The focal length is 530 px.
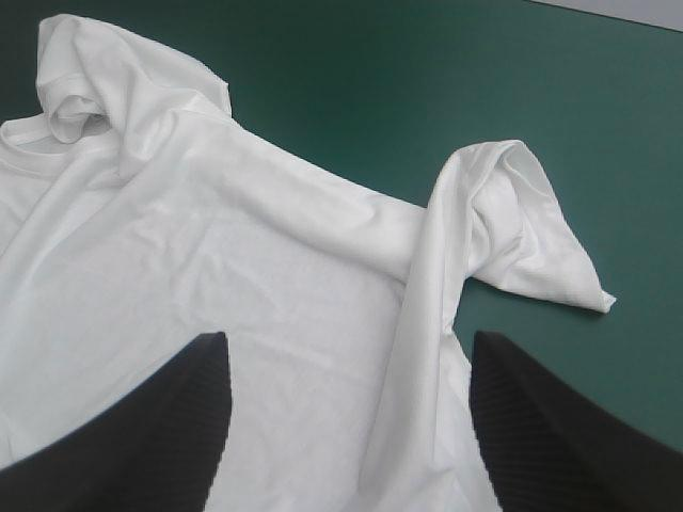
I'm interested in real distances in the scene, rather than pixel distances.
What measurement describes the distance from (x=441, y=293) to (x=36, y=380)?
0.328 m

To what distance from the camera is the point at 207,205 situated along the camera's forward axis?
0.480m

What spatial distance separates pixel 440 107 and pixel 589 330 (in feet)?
0.773

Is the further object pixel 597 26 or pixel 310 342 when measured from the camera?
pixel 597 26

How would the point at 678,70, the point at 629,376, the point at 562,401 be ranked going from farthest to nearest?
the point at 678,70 > the point at 629,376 > the point at 562,401

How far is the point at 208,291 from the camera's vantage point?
444 millimetres

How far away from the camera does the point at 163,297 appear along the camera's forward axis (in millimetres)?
447

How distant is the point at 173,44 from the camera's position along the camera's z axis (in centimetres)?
57.4

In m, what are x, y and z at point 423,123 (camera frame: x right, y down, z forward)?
(0.077, -0.101, 0.494)

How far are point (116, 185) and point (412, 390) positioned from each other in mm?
332

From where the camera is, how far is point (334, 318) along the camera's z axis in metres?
0.421

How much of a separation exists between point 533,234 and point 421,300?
11.1 cm

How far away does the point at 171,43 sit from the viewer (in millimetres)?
575

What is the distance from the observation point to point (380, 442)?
1.217ft

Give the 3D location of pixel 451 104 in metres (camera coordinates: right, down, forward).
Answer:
(0.105, -0.120, 0.499)

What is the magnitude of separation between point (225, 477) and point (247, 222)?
0.670 ft

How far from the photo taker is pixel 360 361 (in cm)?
40.5

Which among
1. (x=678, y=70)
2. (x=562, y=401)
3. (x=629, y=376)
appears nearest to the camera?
(x=562, y=401)

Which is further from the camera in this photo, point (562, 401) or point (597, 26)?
point (597, 26)

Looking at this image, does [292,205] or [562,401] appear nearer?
[562,401]

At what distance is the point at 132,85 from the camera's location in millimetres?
509

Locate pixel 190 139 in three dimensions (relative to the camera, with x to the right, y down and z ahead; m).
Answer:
(-0.142, -0.087, 0.502)

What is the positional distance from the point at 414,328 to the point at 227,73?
333 mm
